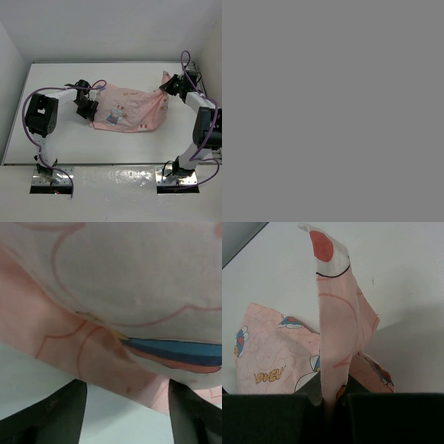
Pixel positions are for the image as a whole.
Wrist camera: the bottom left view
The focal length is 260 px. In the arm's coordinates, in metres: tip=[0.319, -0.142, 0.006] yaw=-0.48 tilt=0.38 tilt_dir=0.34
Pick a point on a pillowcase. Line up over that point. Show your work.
Pillowcase: at (154, 277)
Spot straight below the gripper: (125, 382)
Offset right in the picture ≈ -0.003 m
Offset up in the picture ≈ 0.079 m
Picture right, in the arm's axes = (cos(yaw), sin(yaw)) = (cos(-0.48), sin(-0.48)) = (0.887, -0.462)
Picture up, in the arm's axes = (-sin(yaw), cos(yaw)) = (0.462, 0.887)
Move = offset right × picture right + offset up × picture up = -0.003 × (0.887, -0.462) + 0.079 × (0.462, 0.887) = (0.034, 0.071) m
New position = tip + move = (0.319, -0.142) + (0.034, 0.071) = (0.353, -0.071) m
Length of the move = √(0.034² + 0.071²) = 0.079 m
Lined up to begin with (within 0.02 m)? 0.079 ≥ 0.02, so no
